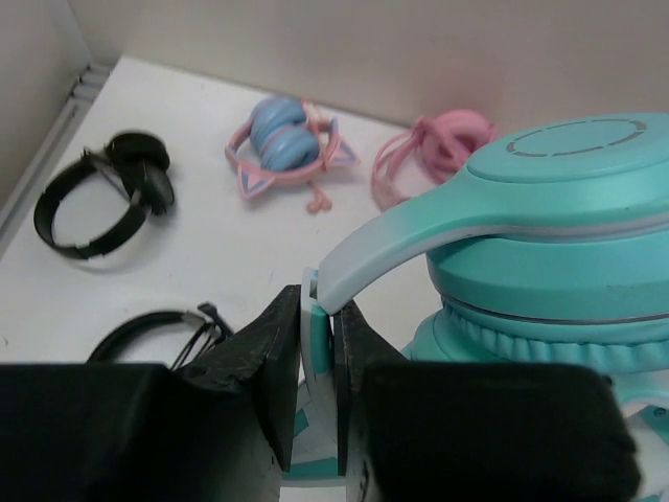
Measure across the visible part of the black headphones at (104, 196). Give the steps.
Actual size ≈ 17.2 cm
Endpoints: (44, 241), (166, 151)
Size in pixels = √((166 - 44)² + (241 - 151)²) = 152 px
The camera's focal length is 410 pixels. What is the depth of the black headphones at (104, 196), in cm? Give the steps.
Distance = focal length · actual size / size in pixels = 410 · 17.2 / 152 = 46.4 cm
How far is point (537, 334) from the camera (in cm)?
10.9
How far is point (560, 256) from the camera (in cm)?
10.3
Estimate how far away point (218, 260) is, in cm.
51.8
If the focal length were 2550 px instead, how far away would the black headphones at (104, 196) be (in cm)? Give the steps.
Distance = focal length · actual size / size in pixels = 2550 · 17.2 / 152 = 288.6 cm
